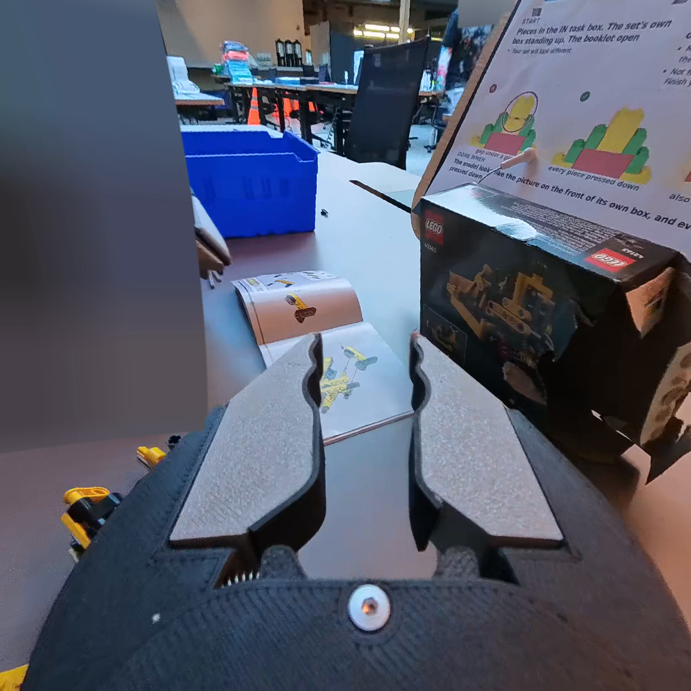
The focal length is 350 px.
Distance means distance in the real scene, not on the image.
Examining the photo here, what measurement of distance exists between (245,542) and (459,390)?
67 mm

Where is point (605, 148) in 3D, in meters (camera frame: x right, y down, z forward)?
(0.179, -0.134, 0.236)

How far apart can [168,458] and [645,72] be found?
1.117ft

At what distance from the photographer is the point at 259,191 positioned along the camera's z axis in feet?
1.554

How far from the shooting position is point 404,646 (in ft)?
0.140

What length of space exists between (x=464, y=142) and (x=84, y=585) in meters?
0.387

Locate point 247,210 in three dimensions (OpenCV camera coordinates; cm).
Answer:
(-12.6, -17.6, 48.5)

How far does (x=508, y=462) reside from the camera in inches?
2.91

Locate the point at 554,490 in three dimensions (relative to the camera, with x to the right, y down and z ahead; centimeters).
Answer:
(4.4, 3.0, 6.7)

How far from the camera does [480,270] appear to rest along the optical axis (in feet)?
0.705

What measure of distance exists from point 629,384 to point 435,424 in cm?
13.1

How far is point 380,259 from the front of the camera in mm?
455

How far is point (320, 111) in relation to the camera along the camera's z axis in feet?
16.275

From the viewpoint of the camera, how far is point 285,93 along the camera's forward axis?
15.592 ft

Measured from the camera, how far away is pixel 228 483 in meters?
0.072

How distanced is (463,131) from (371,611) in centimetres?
38.4

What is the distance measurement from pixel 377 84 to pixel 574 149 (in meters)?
1.668

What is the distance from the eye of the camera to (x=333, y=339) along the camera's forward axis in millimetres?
306
